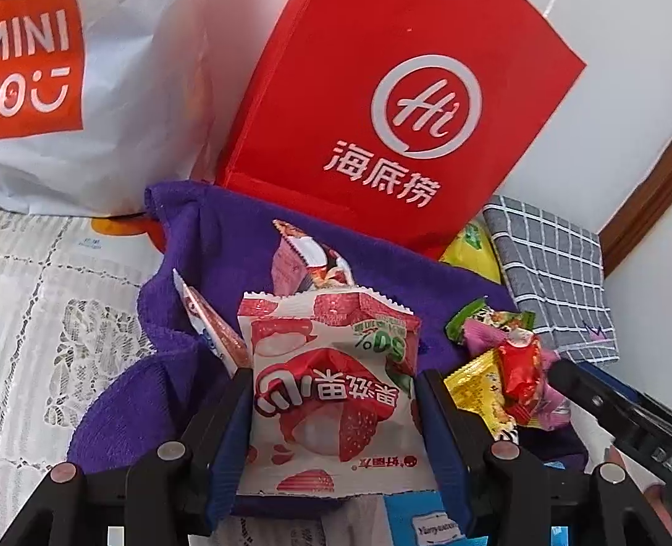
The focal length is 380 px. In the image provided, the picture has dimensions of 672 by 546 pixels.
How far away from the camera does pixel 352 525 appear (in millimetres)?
141

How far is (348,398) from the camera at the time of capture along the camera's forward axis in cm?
9.8

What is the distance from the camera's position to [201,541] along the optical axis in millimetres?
132

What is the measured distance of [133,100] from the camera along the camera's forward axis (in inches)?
6.80

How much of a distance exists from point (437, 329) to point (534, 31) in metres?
0.263

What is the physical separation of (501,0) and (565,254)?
16.07 inches

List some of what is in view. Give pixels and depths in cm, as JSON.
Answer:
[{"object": "white MINISO bag", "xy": [54, 37], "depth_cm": 12.7}, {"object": "purple towel", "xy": [233, 247], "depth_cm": 26.6}, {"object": "folded grey checked cloth", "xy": [554, 272], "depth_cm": 46.6}, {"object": "red paper bag", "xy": [393, 86], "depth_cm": 23.4}]

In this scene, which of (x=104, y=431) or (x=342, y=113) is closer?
(x=104, y=431)

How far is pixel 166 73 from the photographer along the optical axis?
0.177 m

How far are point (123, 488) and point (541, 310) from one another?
1.365ft

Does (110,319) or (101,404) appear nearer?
(101,404)

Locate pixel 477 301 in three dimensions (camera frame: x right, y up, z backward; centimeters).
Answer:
(13.8, -2.8, -35.4)

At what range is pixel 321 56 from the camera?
212 millimetres

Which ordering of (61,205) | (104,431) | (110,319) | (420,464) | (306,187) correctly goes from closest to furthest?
(420,464) < (104,431) < (110,319) < (61,205) < (306,187)

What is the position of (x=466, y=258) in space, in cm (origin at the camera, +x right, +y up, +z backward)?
(13.7, 1.6, -38.6)

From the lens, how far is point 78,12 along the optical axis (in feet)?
0.395

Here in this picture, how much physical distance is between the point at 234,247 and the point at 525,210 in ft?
1.231

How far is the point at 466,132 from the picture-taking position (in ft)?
0.876
